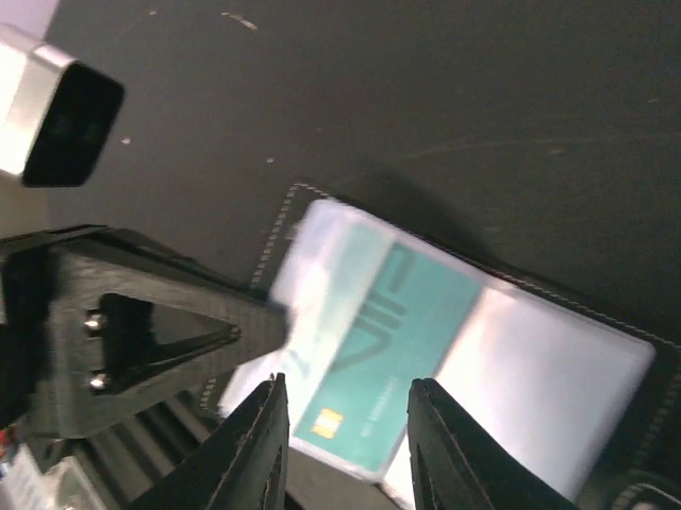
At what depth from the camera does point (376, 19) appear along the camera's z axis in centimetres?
22.0

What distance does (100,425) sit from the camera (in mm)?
142

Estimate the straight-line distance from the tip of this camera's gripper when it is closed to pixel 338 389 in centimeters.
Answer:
6.3

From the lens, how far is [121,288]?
13.7 centimetres

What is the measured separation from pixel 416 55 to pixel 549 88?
67 millimetres

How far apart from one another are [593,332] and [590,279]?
0.019 metres

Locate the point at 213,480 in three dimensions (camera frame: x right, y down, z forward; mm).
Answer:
(-17, 30, 56)

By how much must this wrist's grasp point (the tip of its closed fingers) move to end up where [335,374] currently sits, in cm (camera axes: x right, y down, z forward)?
(-0.3, 1.1, 6.0)

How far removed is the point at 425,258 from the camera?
0.153 m

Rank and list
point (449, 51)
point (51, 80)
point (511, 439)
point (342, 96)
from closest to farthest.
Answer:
point (51, 80) → point (511, 439) → point (449, 51) → point (342, 96)

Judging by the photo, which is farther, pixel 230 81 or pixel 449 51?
pixel 230 81

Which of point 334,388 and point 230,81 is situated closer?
point 334,388

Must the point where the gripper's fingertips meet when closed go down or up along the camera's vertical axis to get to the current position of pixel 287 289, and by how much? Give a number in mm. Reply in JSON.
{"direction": "up", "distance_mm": 21}

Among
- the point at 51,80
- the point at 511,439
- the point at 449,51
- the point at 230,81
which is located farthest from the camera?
the point at 230,81

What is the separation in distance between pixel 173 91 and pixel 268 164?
0.124 metres

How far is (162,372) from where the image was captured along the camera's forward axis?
14.8 centimetres

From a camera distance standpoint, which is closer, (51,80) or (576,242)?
(51,80)

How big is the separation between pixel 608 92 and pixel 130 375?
207 mm

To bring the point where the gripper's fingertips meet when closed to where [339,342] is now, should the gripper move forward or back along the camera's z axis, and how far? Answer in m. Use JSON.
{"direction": "forward", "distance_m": 0.059}

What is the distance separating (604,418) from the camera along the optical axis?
5.38 inches

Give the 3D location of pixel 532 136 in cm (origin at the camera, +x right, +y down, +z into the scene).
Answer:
(7.9, -4.8, 16.7)

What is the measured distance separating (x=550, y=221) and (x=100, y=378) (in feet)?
0.563

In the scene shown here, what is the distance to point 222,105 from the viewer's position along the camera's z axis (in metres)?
0.273

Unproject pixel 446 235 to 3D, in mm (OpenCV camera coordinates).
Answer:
(47, -9, 178)

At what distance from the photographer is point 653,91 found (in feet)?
0.484

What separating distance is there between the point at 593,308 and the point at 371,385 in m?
0.084

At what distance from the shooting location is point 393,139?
201mm
